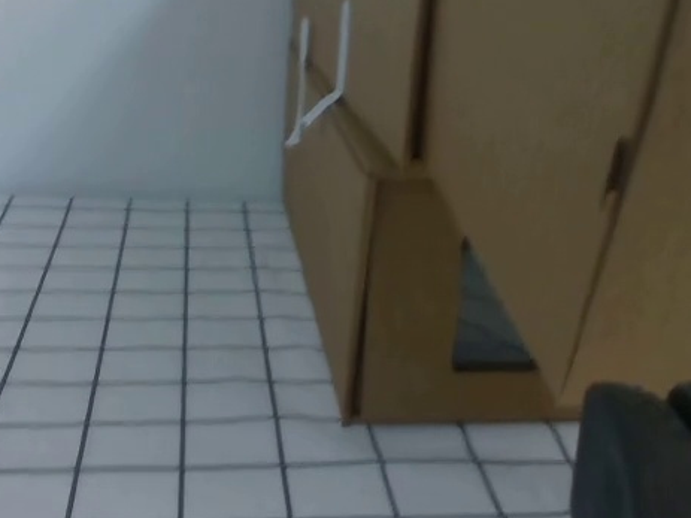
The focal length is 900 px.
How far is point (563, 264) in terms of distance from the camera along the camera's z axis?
0.247 meters

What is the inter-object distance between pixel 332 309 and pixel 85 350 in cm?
13.4

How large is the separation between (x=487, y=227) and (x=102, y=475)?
20.1 cm

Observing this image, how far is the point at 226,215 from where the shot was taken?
66.4 cm

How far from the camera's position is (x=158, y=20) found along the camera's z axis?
0.624 m

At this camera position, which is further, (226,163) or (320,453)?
(226,163)

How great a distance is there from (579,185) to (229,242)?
0.407 m

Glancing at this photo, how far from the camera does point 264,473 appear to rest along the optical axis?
0.396 metres

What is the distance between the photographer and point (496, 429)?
1.452 feet

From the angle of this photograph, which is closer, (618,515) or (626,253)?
(618,515)

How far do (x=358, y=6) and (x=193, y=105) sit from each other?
0.244m

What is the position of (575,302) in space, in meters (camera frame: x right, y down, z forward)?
(0.060, 0.011, 0.241)

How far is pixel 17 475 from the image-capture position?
38.1cm

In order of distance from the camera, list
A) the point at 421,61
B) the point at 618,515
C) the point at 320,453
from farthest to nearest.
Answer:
the point at 320,453, the point at 421,61, the point at 618,515

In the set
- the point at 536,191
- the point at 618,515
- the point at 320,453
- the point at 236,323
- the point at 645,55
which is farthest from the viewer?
the point at 236,323

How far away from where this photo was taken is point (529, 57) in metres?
0.265

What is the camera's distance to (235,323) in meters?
0.516

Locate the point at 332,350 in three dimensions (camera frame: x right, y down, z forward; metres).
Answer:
(-0.007, 0.047, 0.463)

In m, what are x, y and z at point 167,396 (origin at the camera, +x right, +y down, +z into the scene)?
(-0.088, 0.068, 0.444)

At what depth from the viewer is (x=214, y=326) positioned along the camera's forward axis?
0.512 metres

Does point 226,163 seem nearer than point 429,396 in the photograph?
No

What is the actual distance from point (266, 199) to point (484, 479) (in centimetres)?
34.5

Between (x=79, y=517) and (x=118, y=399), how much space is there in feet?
0.279
